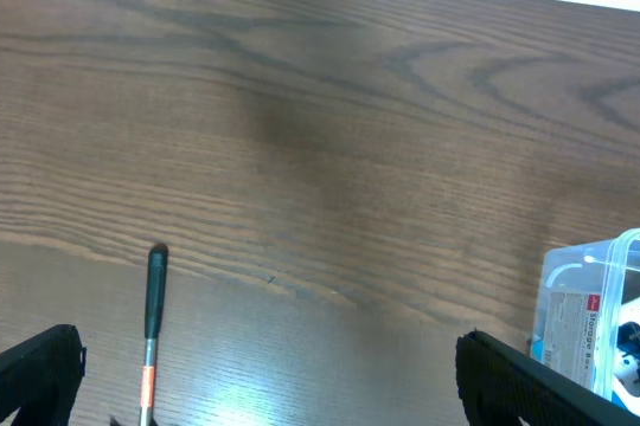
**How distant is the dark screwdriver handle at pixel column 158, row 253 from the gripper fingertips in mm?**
The dark screwdriver handle at pixel column 158, row 253 sits 291 millimeters from the gripper's fingertips.

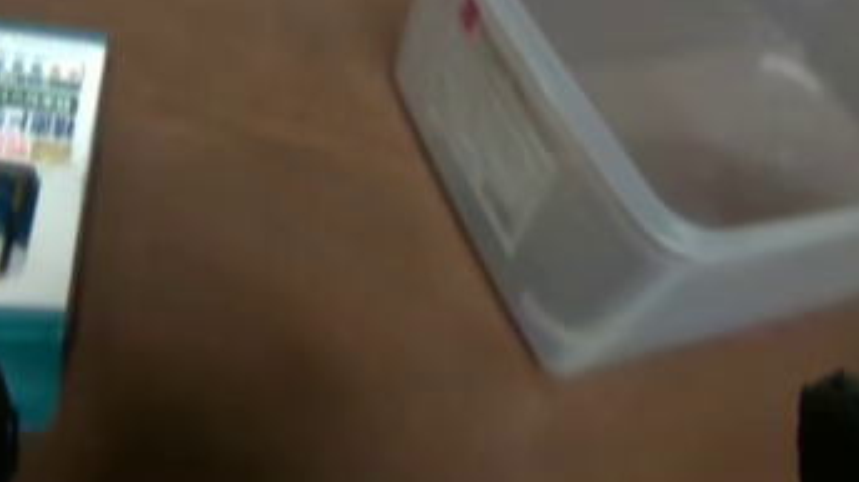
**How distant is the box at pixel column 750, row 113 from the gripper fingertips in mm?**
The box at pixel column 750, row 113 sits 407 millimeters from the gripper's fingertips.

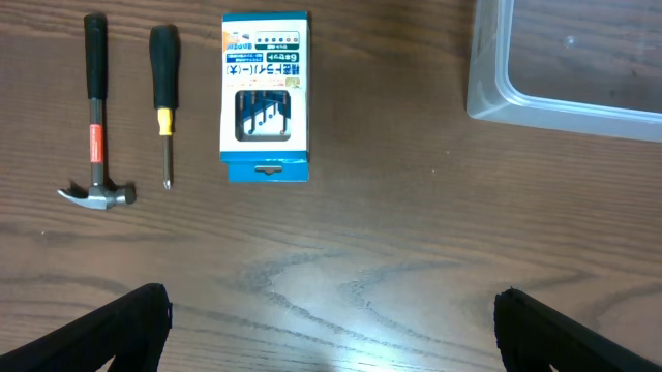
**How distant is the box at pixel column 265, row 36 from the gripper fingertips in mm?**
The box at pixel column 265, row 36 sits 263 millimeters from the gripper's fingertips.

